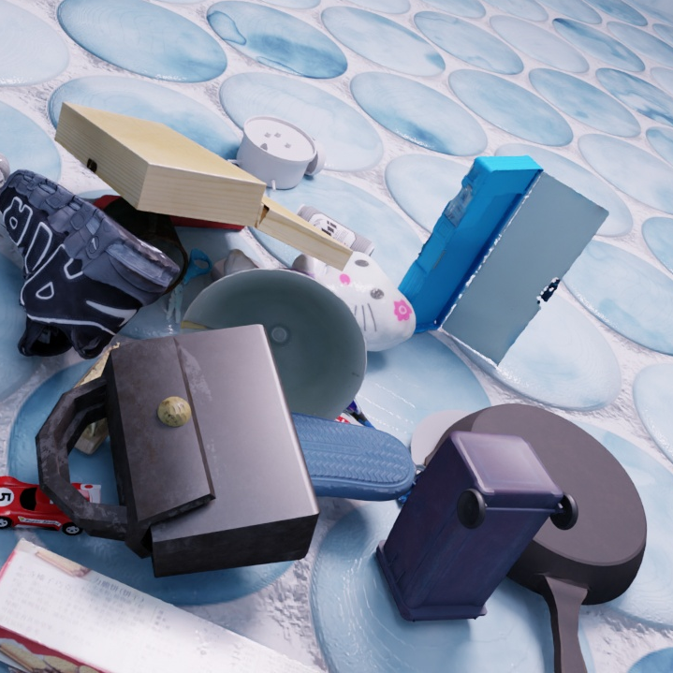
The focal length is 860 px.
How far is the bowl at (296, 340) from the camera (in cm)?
81.7
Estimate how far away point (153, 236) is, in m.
0.857
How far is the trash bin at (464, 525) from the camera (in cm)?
71.5
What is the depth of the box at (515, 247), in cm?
97.7
